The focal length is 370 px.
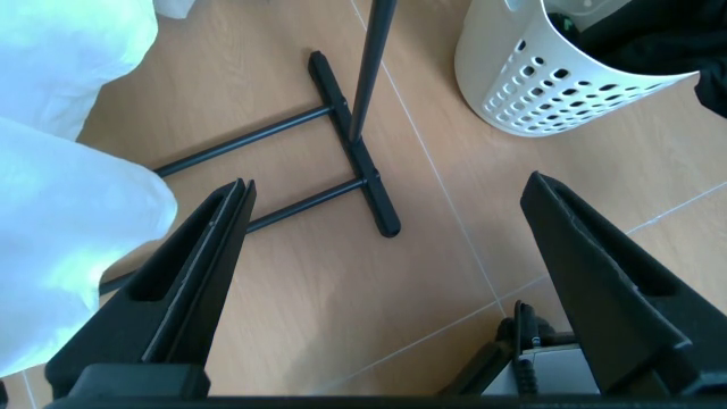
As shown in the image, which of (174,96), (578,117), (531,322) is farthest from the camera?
(174,96)

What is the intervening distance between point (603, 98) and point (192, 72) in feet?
2.453

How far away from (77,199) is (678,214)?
3.491ft

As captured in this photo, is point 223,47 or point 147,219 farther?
point 223,47

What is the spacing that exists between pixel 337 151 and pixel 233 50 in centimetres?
30.7

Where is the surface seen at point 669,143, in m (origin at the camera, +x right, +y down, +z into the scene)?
(0.710, -0.137, 0.837)

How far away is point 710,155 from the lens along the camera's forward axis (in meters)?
0.842

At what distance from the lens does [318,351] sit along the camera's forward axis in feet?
2.285

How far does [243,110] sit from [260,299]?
1.239ft

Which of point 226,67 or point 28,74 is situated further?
point 226,67

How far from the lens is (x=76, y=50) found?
35.5 centimetres

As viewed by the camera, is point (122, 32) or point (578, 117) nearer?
point (122, 32)

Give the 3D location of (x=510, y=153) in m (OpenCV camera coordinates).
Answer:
(0.327, -0.107, 0.797)

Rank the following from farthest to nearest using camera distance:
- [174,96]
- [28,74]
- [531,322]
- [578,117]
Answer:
[174,96] → [578,117] → [531,322] → [28,74]

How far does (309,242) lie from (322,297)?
0.352ft

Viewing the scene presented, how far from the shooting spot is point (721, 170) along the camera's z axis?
0.837 metres

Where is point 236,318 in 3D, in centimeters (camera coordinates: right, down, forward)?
(-22.6, 21.4, 69.3)

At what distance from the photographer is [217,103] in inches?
29.75

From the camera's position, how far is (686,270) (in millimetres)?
788

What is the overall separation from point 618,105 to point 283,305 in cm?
67.0

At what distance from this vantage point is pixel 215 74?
765mm

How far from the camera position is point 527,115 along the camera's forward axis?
0.667m

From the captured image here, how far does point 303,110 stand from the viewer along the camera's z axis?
77.1cm
